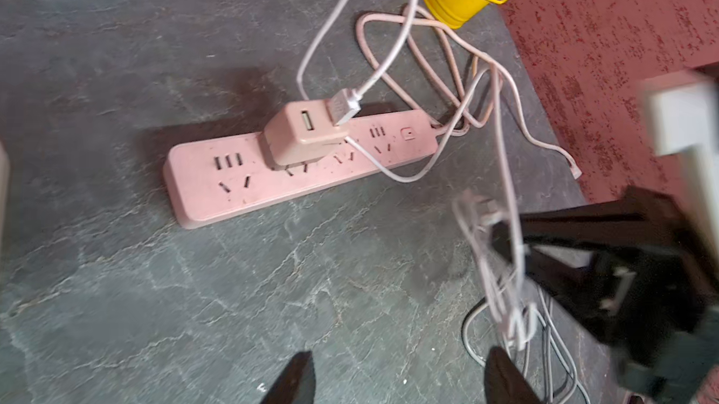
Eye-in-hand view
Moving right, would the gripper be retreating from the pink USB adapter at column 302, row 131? Yes
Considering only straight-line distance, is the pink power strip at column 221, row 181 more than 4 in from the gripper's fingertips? Yes
